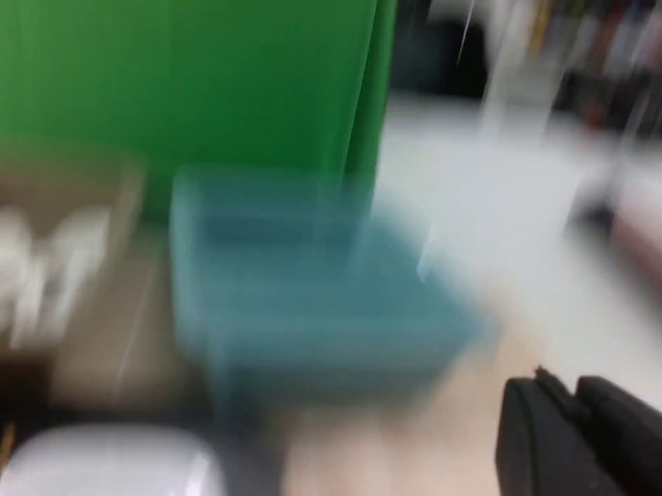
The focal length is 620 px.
Tell me the distance between pixel column 599, row 62 and pixel column 654, row 107. Give it in metres.
0.36 m

What distance is there between pixel column 563, row 28 and pixel column 651, row 77 in metres?
0.48 m

From this vantage point, how far off is pixel column 185, row 168 in metres?
0.68 m

Is the separation between pixel column 599, row 62 and the camera under 7 m? (Y/N)
Y

Depth of pixel column 563, row 28 from the viewer in metres?
3.13 m

How far does the camera sit from pixel column 651, row 77 in metres?
2.95 m

